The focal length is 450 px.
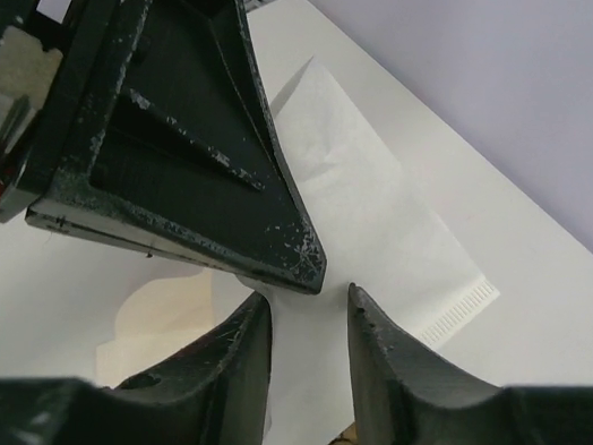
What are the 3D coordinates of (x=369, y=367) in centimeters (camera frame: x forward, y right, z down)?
(8.5, 1.4, 2.8)

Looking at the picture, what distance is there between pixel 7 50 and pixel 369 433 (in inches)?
3.46

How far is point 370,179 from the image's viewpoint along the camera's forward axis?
148 millimetres

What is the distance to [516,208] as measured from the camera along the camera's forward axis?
23.20 inches

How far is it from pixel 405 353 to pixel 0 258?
44.3 centimetres

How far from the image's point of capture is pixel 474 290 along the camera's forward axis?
0.467 ft

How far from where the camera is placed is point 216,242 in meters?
0.109

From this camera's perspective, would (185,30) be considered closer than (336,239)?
Yes

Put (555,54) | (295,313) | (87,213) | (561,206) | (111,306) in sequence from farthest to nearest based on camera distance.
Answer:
(561,206) → (555,54) → (111,306) → (295,313) → (87,213)

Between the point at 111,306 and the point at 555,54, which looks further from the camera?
the point at 555,54

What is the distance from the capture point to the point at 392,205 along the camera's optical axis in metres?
0.147

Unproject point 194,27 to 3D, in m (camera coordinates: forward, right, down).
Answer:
(0.113, -0.025, -0.048)

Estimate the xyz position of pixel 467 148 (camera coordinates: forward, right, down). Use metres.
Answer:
(0.621, 0.245, -0.105)

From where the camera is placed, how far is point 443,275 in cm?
14.4

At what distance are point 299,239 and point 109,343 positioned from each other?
0.338 meters

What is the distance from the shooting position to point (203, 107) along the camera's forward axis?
0.113 metres

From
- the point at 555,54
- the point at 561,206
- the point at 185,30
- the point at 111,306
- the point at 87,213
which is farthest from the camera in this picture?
the point at 561,206

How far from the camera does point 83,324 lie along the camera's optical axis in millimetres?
407

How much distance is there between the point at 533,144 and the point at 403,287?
0.520m

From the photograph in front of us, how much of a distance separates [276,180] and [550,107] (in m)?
0.525

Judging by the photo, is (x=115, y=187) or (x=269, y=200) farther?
(x=269, y=200)

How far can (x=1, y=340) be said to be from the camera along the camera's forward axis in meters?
0.388

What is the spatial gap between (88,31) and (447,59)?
589 mm
